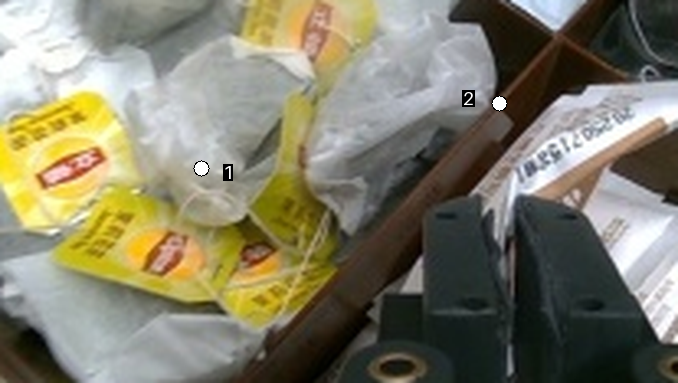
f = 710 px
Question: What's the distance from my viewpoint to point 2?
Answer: From where the picture was taken, point 2 is about 156 millimetres away.

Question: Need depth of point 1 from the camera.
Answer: Point 1 sits 142 millimetres from the camera.

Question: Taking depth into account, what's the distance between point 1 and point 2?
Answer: Straight-line distance, point 1 to point 2: 65 millimetres.

